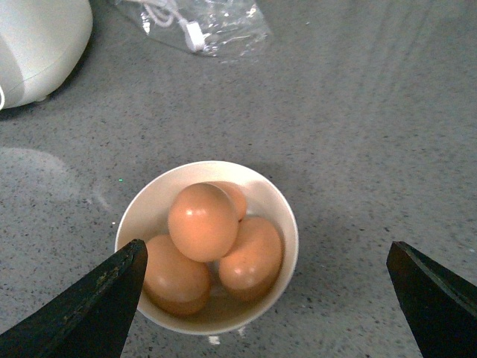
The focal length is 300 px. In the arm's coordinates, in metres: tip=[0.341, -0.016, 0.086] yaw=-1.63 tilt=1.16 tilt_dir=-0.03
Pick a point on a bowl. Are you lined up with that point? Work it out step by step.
Bowl: pixel (224, 315)
Spot straight below the gripper: (259, 311)
Error right in the picture: about -0.021 m
Error up in the picture: about 0.001 m
Picture right, in the arm's axes = (cos(yaw), sin(yaw)) = (cos(-1.63), sin(-1.63)) = (-0.059, -0.998)
Picture up, in the arm's axes = (-sin(yaw), cos(yaw)) = (0.998, -0.059)
Move = error right * picture right + error up * picture up = -0.021 * (-0.059, -0.998) + 0.001 * (0.998, -0.059) = (0.002, 0.021) m
Goal = tip + move = (0.341, -0.016) + (0.002, 0.021) = (0.343, 0.005) m
Length of the move = sqrt(0.002^2 + 0.021^2) = 0.021 m
Lined up (within 0.02 m)? 0.021 >= 0.02, so no
